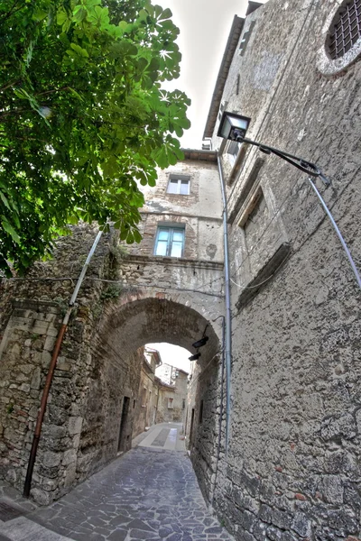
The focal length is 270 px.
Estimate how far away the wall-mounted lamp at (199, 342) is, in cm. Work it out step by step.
Edge pixels: (192, 346), (208, 337)
Actual size ~ 42.7 cm
Size in the image = sqrt((208 - 192)**2 + (346 - 337)**2) = 18 px
Depth = focal length * actual size / size in the image = 270 * 42.7 / 18 = 640.5 cm
